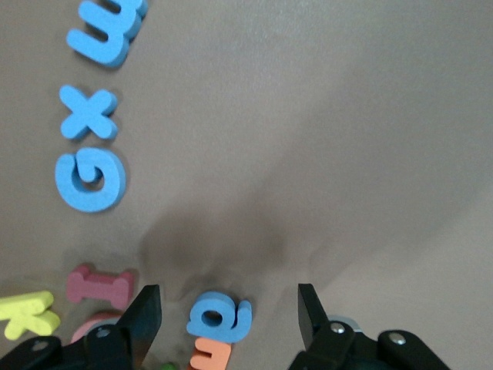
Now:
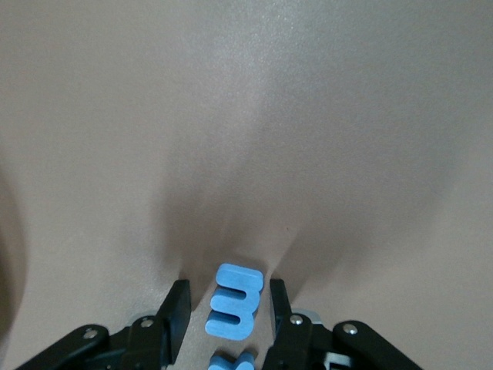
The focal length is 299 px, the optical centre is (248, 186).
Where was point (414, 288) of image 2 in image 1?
[300, 66]
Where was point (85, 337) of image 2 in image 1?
on the gripper
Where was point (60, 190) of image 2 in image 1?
out of view
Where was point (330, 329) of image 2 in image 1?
on the gripper
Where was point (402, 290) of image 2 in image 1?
[289, 65]
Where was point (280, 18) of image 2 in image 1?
out of view
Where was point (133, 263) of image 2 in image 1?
out of view
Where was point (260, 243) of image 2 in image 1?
out of view
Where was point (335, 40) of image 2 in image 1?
out of view
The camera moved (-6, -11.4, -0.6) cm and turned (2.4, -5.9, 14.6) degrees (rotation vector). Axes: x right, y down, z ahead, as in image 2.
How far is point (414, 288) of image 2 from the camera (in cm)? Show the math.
In image 1: (300, 66)
Lens distortion: small
Corrected for the turn = (300, 66) rotated by (-2.4, 5.9, -14.6) degrees = (300, 65)
Disparity in y = 65 - 288 = -223 px
Pixels from centre = 65 - 186 = -121 px
Depth = (focal length * move down - pixels from centre * move ahead) / disparity = (299 * (-11.4) - (-121) * (-0.6)) / (-223) = (-3408.6 - 72.6) / (-223) = -3481.2 / (-223) = 15.6 cm
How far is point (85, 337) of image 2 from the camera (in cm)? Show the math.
In image 1: it moves with the camera, so can't triangulate
Depth by eye ~ 10.4 cm
